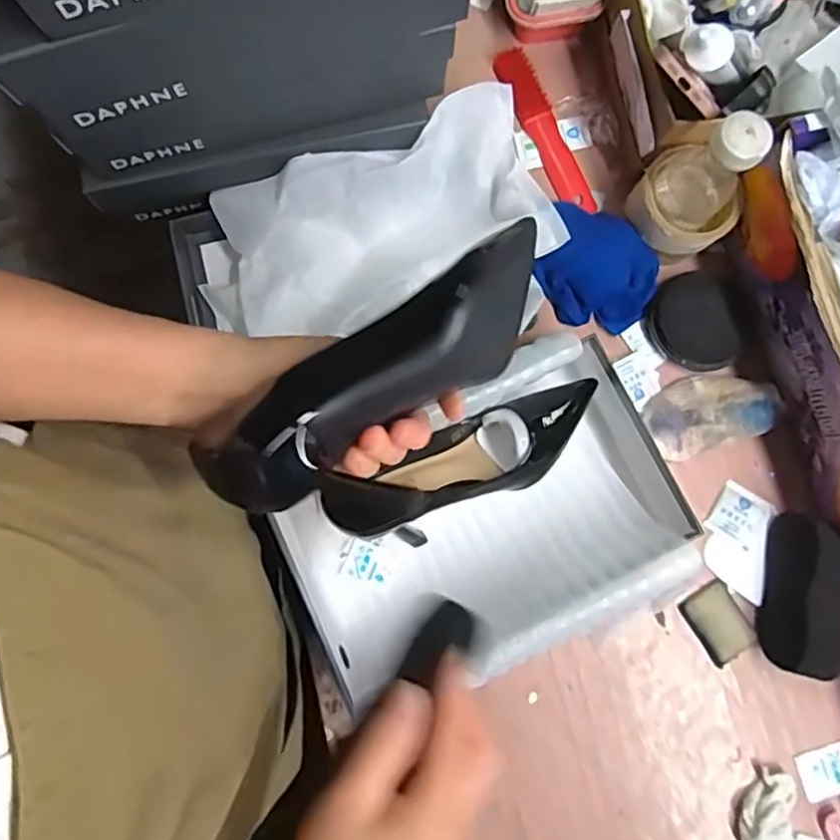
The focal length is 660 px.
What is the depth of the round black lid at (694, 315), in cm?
62.8
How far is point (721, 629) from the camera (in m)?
0.582
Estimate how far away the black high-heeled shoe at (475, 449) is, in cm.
56.9
